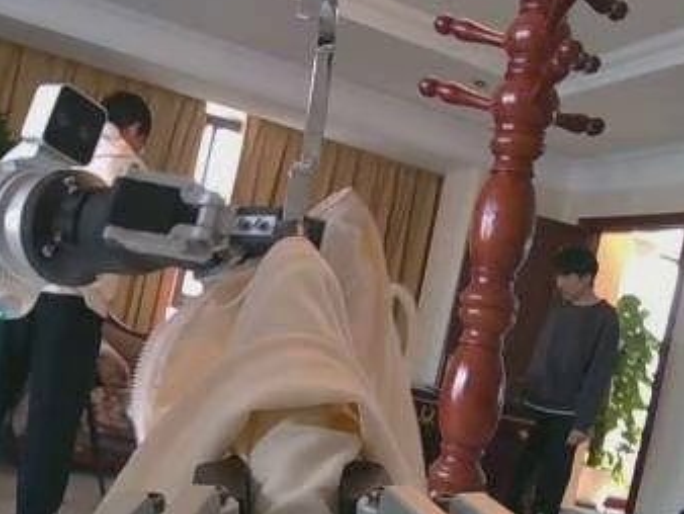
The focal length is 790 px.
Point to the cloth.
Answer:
(288, 361)

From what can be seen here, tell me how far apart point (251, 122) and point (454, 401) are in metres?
4.635

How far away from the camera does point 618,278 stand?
5266 millimetres

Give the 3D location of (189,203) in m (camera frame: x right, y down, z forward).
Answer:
(-0.073, -0.026, 0.375)

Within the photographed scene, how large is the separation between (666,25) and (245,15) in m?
1.989

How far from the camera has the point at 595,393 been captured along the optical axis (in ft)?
12.294

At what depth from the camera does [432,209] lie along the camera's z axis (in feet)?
19.718

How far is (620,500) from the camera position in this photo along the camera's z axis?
4.863 m

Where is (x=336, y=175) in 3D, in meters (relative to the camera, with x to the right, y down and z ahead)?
(-0.047, -0.577, 5.695)

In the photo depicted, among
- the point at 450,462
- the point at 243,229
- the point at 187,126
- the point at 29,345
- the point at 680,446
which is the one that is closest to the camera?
the point at 243,229

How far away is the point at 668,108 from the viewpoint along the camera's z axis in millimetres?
4330

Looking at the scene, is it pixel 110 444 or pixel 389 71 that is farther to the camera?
pixel 389 71

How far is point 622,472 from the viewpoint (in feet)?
16.017

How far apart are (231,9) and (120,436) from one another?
2.254m

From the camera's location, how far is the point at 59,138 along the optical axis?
476mm

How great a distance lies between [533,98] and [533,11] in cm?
11.7

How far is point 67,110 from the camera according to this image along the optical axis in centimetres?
47.8

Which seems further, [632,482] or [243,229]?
[632,482]
